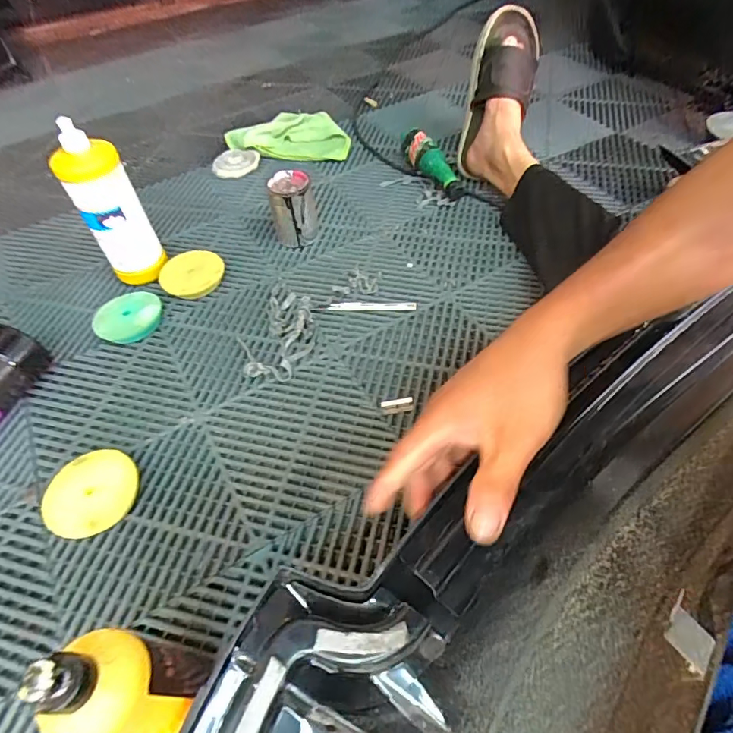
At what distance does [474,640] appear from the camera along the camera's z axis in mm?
297

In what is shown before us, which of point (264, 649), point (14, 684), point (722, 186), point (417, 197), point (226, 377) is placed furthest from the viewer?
point (417, 197)

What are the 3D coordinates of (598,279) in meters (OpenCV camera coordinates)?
(0.144, -0.054, 0.290)

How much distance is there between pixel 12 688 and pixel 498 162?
926mm

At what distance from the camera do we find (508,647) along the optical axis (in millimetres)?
293

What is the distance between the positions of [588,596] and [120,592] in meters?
0.445

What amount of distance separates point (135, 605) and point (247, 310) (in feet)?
1.352

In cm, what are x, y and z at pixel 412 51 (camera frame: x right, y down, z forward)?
(12.1, -82.9, 122.5)

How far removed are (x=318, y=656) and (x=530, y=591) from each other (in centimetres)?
14.8

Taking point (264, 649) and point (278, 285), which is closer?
point (264, 649)

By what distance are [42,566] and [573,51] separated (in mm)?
1438

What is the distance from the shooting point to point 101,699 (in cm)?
28.7

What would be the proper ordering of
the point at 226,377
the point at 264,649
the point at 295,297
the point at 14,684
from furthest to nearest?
1. the point at 295,297
2. the point at 226,377
3. the point at 14,684
4. the point at 264,649

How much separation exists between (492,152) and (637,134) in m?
0.376

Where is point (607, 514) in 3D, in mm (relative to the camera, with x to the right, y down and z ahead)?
(174, 106, 336)

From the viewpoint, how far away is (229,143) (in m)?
0.972

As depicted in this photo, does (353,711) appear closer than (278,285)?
Yes

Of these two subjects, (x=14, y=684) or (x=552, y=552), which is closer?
(x=552, y=552)

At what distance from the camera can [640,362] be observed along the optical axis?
0.370 meters

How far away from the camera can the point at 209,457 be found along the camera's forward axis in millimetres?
566

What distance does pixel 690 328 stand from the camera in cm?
38.3

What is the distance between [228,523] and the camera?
1.690ft

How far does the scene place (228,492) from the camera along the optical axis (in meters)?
0.537
